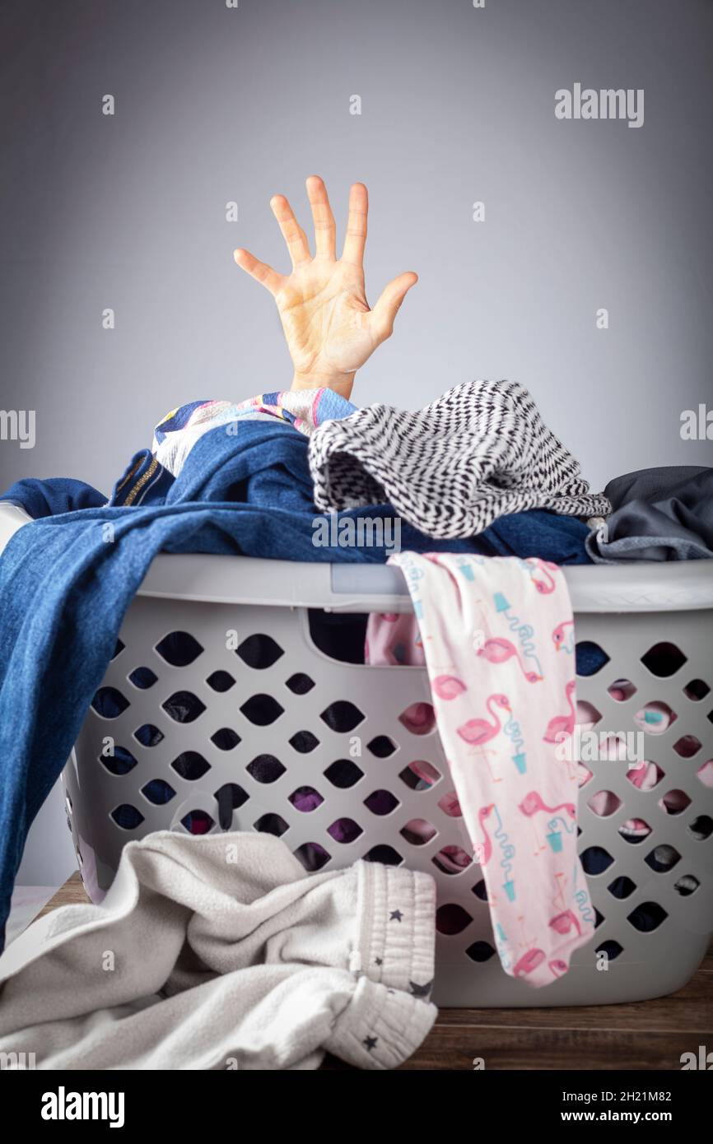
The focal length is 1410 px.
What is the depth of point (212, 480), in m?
1.098
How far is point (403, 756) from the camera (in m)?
0.984
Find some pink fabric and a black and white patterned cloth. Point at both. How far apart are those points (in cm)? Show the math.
Pink fabric: pixel (501, 738), depth ≈ 94.6 cm
Black and white patterned cloth: pixel (451, 461), depth ≈ 105.1 cm
Gap in the image plane ≈ 19.6 cm
Depth gap = 105.1 - 94.6 = 10.5 cm
Total distance = √(gap in the image plane² + depth gap²) = √(19.6² + 10.5²) = 22.2 cm
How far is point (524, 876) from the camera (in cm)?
94.7
